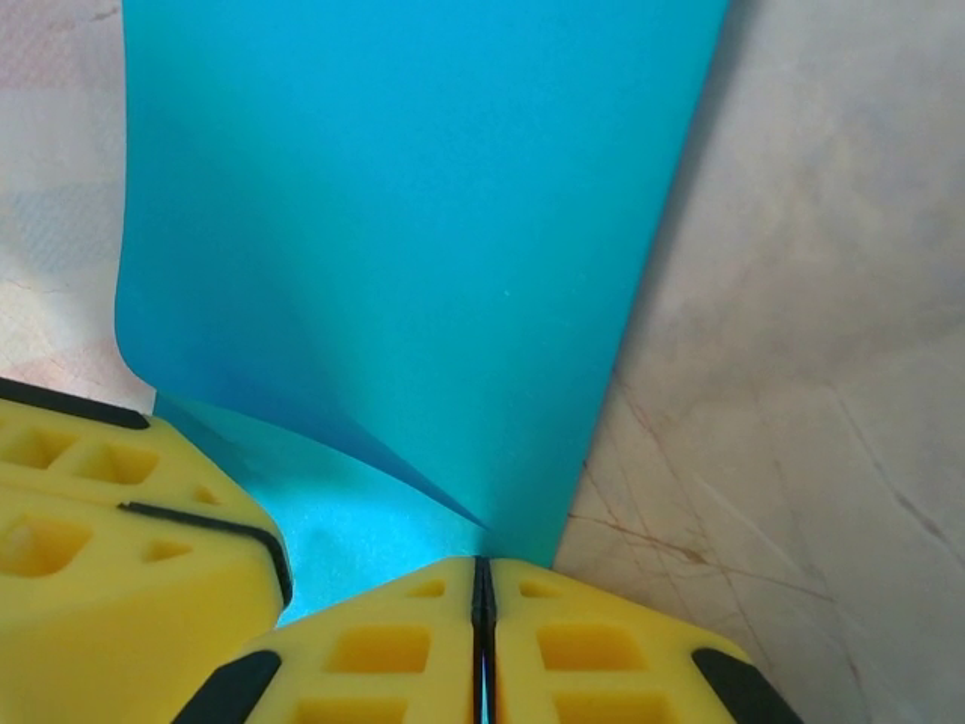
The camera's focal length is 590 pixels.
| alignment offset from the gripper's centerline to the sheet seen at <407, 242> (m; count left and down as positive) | [0.011, -0.052] |
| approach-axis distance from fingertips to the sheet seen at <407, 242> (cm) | 1.0 |
